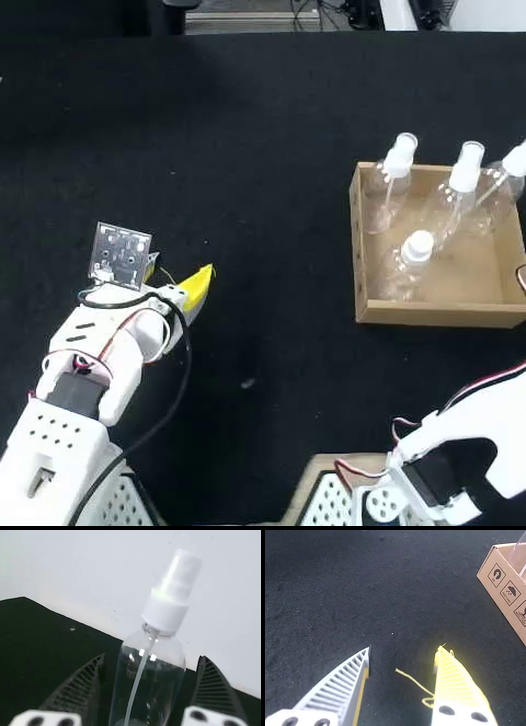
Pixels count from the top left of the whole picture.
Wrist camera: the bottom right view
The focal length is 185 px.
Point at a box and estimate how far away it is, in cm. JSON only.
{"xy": [505, 591], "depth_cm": 24.7}
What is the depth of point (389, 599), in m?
0.26
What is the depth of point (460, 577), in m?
0.30
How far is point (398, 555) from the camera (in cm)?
32.8
